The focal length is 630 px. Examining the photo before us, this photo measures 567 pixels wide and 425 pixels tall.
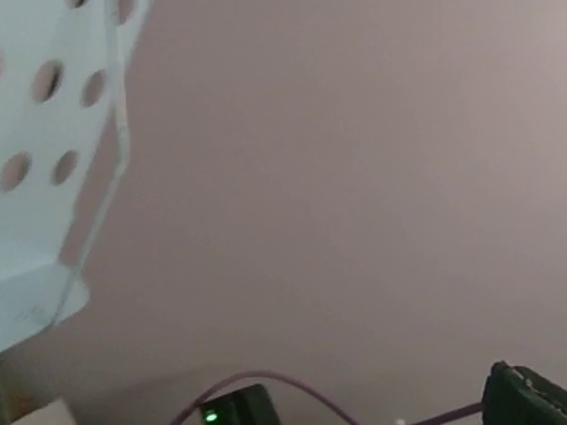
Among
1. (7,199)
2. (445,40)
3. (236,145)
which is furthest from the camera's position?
(236,145)

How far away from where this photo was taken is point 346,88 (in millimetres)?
754

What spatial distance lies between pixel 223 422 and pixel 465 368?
306mm

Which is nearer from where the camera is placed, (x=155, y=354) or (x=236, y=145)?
(x=236, y=145)

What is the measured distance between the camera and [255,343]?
827mm

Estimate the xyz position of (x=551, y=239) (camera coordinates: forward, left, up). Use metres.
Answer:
(0.702, -0.292, -0.029)

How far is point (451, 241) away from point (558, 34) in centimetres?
25.2

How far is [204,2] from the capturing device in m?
0.796

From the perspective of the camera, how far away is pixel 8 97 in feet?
0.789

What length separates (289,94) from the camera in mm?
777

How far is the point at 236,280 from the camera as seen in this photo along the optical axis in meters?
0.827

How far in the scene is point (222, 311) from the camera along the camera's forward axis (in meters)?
0.838

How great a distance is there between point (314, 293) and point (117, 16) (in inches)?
21.80

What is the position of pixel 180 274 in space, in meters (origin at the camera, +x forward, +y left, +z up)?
(0.852, 0.141, -0.084)

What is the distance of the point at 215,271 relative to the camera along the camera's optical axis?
2.738 ft

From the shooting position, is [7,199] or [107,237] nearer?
[7,199]

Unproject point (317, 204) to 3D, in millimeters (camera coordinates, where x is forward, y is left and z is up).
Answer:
(781, -41, 10)

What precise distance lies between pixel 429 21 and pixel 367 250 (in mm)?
278

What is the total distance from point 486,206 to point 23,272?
546 mm

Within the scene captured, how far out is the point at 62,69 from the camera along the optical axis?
0.267 metres

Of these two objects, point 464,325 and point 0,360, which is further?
point 0,360

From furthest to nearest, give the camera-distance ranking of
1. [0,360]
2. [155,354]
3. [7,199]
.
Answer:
1. [0,360]
2. [155,354]
3. [7,199]

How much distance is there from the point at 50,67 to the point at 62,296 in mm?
115
